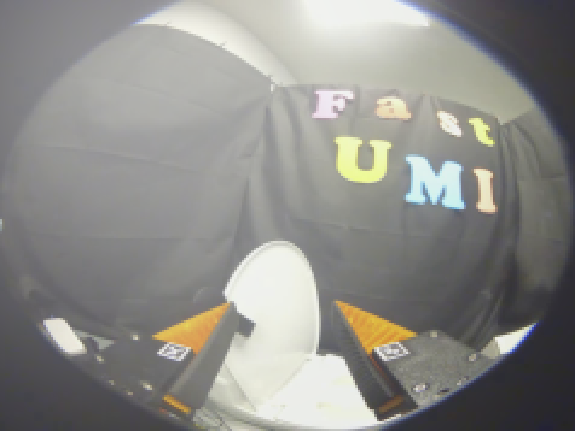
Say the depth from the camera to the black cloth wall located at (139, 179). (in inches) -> 22.7 inches from the camera.
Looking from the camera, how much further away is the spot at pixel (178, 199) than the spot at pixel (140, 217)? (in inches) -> My estimate is 5.7 inches.
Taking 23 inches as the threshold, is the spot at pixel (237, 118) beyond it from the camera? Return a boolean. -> True
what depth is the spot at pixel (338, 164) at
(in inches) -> Around 40.3 inches.
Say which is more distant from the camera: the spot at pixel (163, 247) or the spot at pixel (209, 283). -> The spot at pixel (209, 283) is farther.
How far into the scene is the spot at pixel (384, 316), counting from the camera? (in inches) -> Its depth is about 31.8 inches.
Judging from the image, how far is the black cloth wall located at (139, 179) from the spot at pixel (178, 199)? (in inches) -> I get 8.1 inches.
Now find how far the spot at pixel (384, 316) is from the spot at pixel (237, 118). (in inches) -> I get 57.7 inches.
